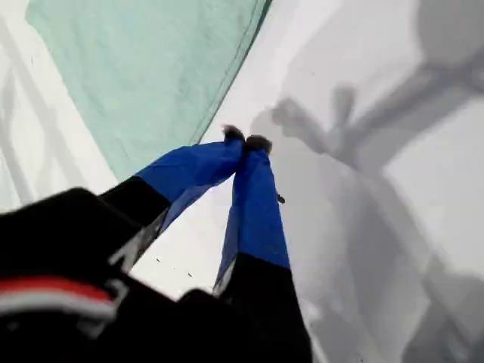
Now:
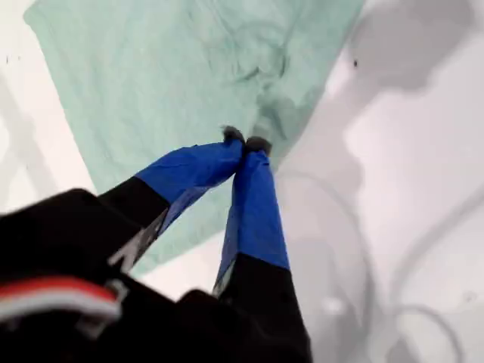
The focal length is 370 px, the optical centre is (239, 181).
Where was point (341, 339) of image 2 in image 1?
[355, 278]
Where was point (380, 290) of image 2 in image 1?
[386, 188]
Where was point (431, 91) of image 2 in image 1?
out of view
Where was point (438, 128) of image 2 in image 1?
out of view
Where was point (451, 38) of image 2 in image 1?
out of view
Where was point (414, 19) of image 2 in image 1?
out of view
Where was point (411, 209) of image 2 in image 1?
[395, 43]
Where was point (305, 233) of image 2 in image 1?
[278, 142]
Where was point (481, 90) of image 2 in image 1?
out of view
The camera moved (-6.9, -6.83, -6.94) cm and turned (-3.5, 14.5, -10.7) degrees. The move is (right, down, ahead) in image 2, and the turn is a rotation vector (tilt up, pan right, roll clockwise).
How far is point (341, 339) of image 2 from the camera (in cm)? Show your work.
Same point in image 1: (355, 278)
Lens distortion: small
Without the rotation = (355, 278) rotated by (3.5, -14.5, 10.7) degrees = (241, 261)
Disparity in x = 241 - 341 = -100 px
Pixels from centre = 241 - 239 = 2 px
Depth = (focal length * move right - pixels from centre * move ahead) / disparity = (370 * (-6.9) - 2 * (-6.94)) / (-100) = (-2553 - (-13.88)) / (-100) = -2539.12 / (-100) = 25.4 cm
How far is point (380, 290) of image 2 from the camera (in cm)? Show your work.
Same point in image 1: (386, 188)
Lens distortion: small
Without the rotation = (386, 188) rotated by (3.5, -14.5, 10.7) degrees = (284, 183)
Disparity in y = 183 - 290 = -107 px
Pixels from centre = 183 - 181 = 2 px
Depth = (focal length * move down - pixels from centre * move ahead) / disparity = (370 * (-6.83) - 2 * (-6.94)) / (-107) = (-2527.1 - (-13.88)) / (-107) = -2513.22 / (-107) = 23.5 cm
